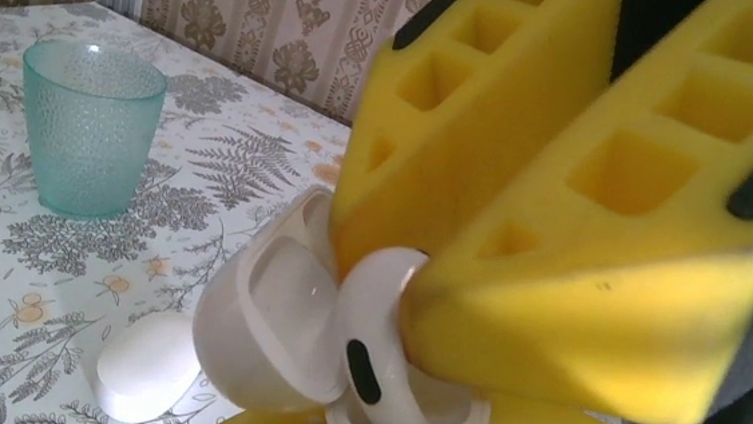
The range from the camera to the white earbud is 6 cm.
The length of the teal cup is about 11 cm.
From the viewpoint of this photo, the lid is 6 cm away.
